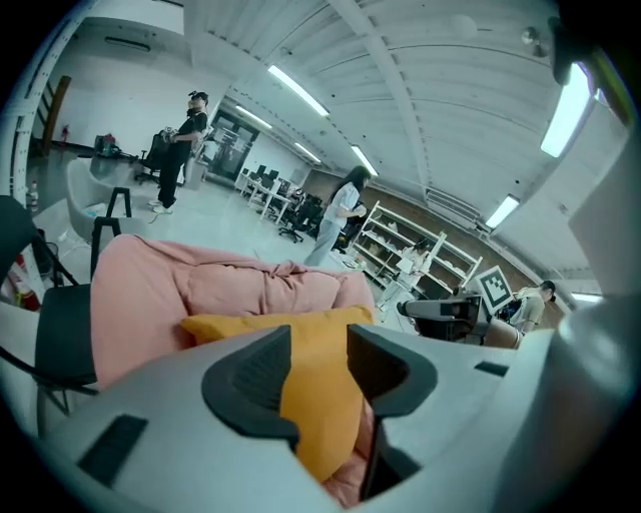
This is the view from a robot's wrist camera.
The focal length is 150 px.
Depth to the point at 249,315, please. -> 0.23 metres.
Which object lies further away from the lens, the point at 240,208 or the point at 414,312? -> The point at 240,208.
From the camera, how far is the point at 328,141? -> 3.89 metres.
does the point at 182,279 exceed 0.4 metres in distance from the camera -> No.
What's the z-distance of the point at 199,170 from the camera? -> 2.85 metres.
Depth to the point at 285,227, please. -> 3.83 metres.
